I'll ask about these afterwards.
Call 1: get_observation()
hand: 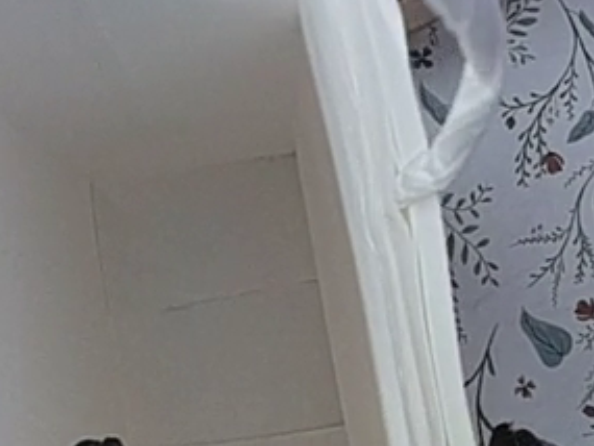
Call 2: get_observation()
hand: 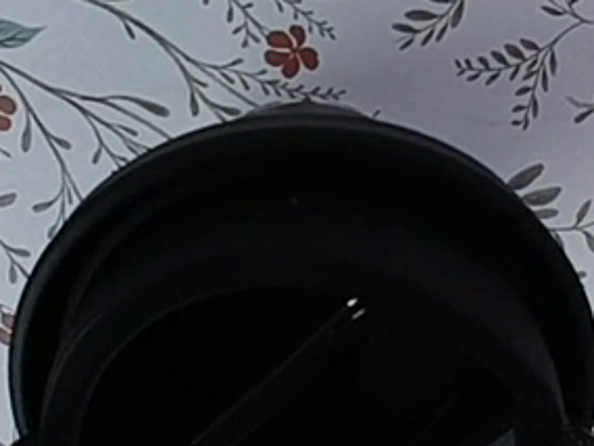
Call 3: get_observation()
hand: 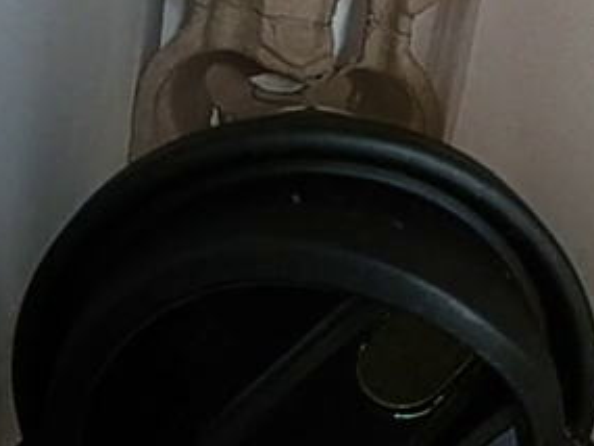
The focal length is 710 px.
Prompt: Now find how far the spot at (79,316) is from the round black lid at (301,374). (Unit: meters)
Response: About 0.027 metres apart.

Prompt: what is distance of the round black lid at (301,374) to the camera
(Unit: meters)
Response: Estimated at 0.085 metres.

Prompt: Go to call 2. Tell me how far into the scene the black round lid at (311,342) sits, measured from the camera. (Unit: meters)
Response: It's 0.083 metres away.

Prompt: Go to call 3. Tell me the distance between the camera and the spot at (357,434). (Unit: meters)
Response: Close to 0.089 metres.

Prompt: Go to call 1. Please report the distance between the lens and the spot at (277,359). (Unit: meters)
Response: Maybe 0.347 metres.

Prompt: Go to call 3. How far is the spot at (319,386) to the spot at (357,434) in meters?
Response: Best guess: 0.009 metres.

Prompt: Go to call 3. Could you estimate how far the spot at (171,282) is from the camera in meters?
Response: Roughly 0.078 metres.

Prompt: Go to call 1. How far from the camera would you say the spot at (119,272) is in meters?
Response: Roughly 0.354 metres from the viewpoint.

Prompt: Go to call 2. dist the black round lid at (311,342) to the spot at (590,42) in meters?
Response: Close to 0.149 metres.

